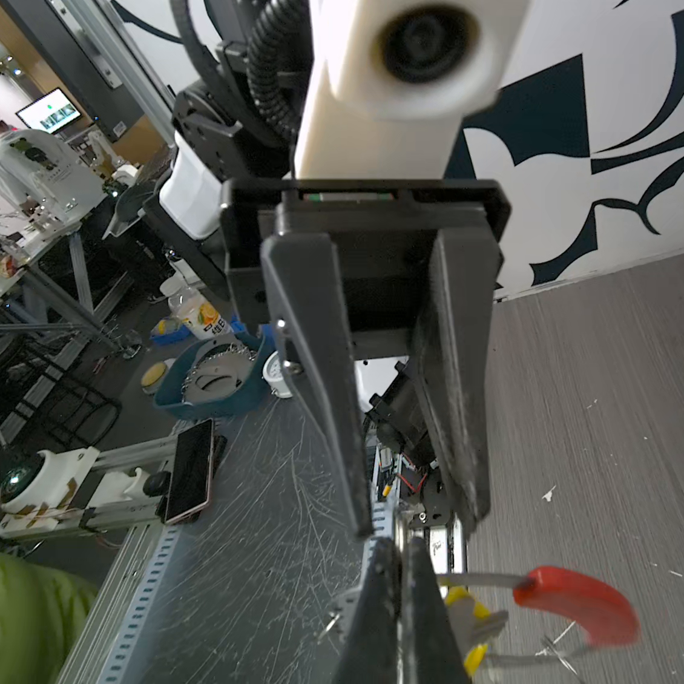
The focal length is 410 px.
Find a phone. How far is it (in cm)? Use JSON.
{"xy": [189, 491], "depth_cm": 66.3}
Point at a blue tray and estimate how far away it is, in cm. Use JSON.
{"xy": [253, 390], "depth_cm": 74.7}
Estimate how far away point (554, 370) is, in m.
0.571
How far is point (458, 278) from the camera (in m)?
0.127
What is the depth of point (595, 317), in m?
0.602
